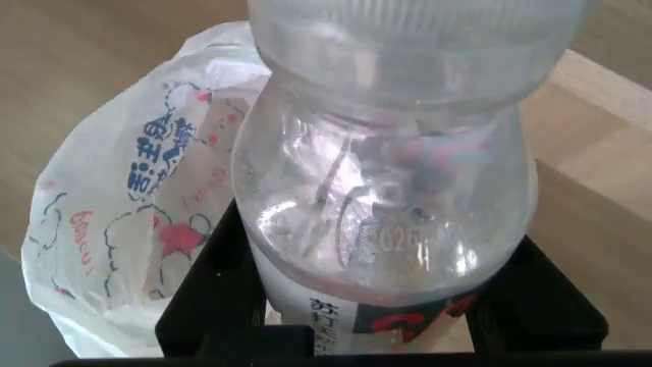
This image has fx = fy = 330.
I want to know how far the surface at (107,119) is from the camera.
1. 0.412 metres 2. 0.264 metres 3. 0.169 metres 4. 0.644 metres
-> 2
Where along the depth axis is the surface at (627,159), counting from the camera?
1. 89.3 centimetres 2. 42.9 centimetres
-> 2
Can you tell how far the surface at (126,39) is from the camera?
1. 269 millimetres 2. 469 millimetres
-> 2
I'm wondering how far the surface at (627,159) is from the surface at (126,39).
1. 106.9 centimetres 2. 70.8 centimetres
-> 2
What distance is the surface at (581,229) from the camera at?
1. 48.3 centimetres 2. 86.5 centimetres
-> 1
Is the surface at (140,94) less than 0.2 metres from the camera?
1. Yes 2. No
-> 2
